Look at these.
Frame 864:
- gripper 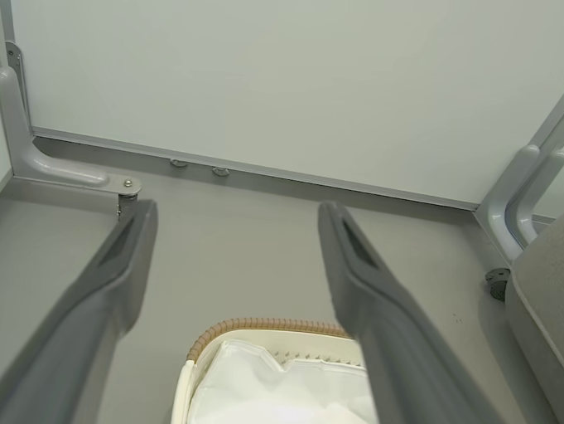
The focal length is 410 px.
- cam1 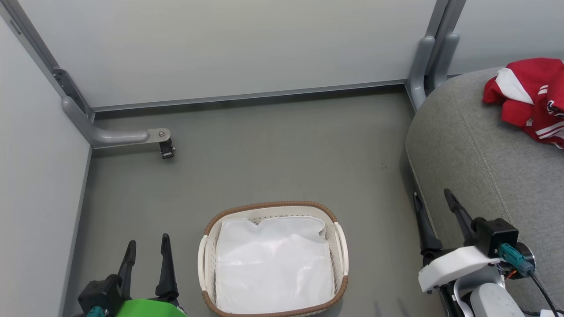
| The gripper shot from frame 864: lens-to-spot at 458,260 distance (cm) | 88 |
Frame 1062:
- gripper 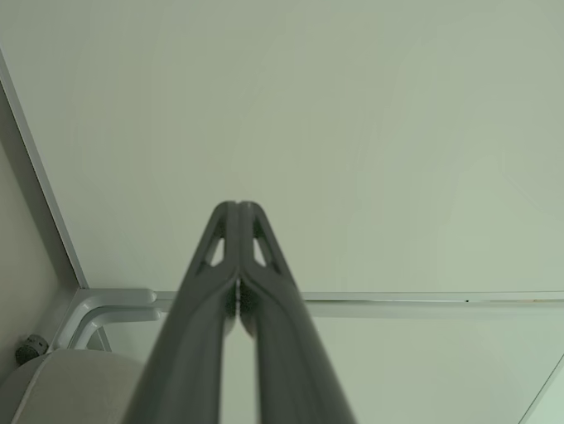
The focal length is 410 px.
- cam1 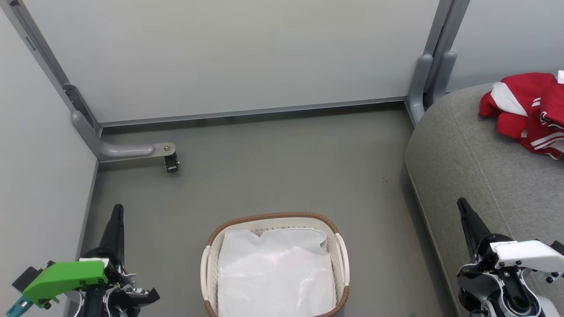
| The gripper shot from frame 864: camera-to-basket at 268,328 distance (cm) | 46 |
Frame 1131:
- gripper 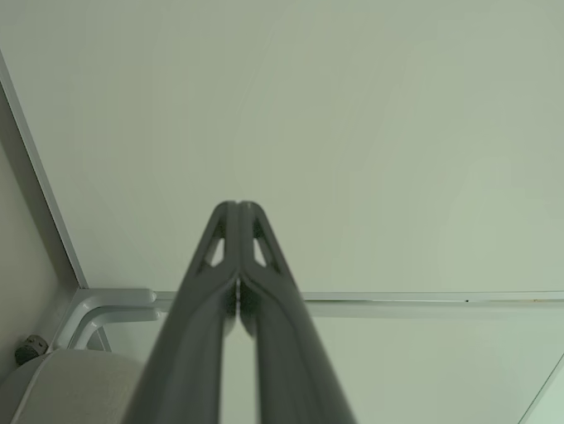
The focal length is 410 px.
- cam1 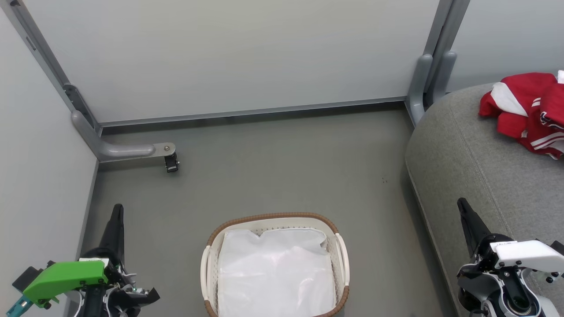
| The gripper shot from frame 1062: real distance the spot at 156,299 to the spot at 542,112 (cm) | 83 |
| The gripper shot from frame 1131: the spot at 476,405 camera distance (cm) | 118 |
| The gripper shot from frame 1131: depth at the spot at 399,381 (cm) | 111 |
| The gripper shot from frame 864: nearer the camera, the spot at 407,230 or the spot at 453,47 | spot at 453,47 |
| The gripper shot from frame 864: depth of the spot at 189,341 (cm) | 58 |
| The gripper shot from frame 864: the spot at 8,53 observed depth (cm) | 60 |
